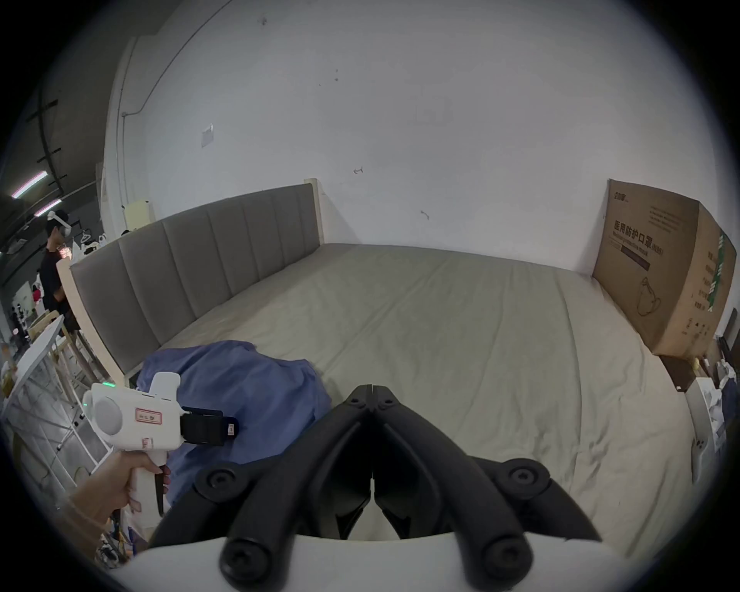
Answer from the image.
sensor-to-surface at (372, 369) distance (cm):
40
the surface at (521, 442) z-depth (cm):
23
the surface at (319, 362) z-depth (cm):
42
Distance (the surface at (479, 415), the surface at (372, 369)) (cm):
21
the surface at (319, 362) → the surface at (484, 464) length (cm):
40
viewer distance to the surface at (286, 114) (cm):
93
